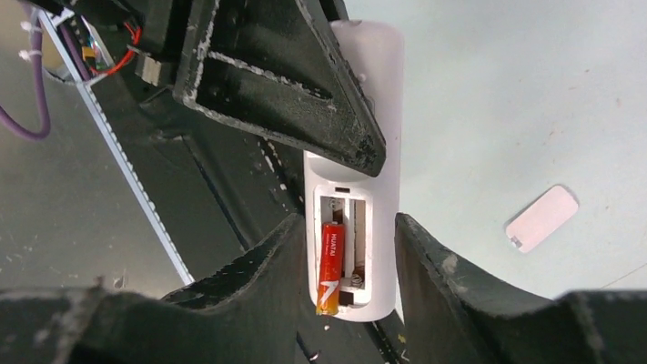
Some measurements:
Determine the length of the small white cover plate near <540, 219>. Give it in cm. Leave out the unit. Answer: 6.2
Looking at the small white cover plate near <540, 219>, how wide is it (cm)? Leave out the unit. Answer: 2.8
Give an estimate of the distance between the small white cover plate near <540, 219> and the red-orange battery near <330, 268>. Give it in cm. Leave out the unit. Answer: 21.7
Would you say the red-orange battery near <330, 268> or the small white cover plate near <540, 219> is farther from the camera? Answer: small white cover plate
